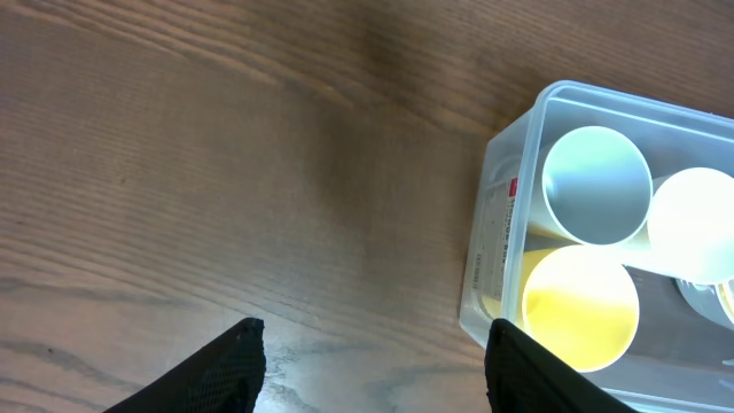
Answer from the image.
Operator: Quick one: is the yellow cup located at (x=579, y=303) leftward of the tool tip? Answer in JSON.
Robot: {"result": false}
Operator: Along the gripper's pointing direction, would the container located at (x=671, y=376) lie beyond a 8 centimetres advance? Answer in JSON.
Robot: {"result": true}
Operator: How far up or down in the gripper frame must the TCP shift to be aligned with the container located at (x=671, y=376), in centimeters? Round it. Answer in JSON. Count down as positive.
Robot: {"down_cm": 20}
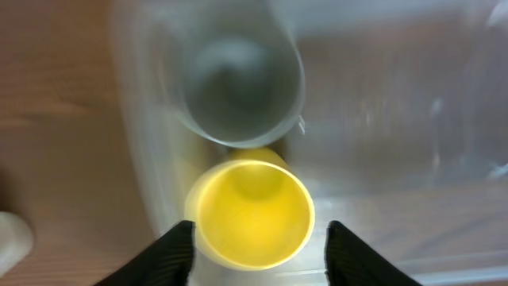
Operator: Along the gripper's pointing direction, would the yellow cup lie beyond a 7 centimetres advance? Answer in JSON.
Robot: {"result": true}
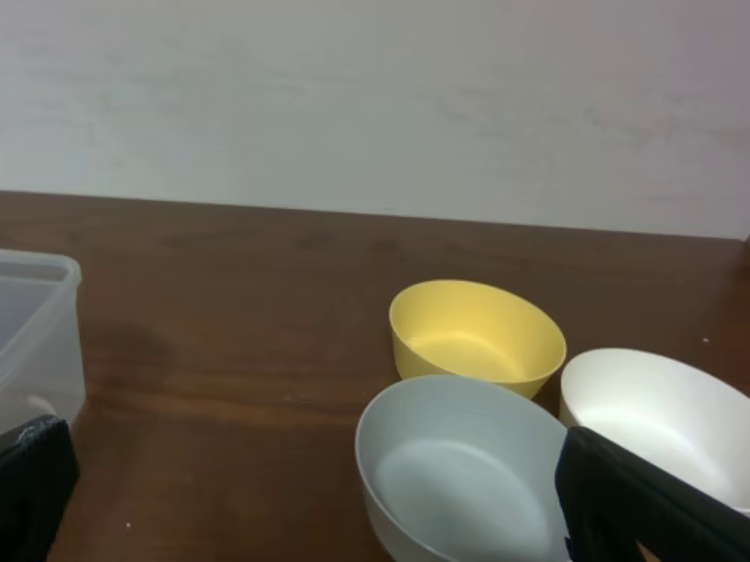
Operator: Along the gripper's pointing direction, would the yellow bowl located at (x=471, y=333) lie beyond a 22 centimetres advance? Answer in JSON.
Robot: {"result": true}
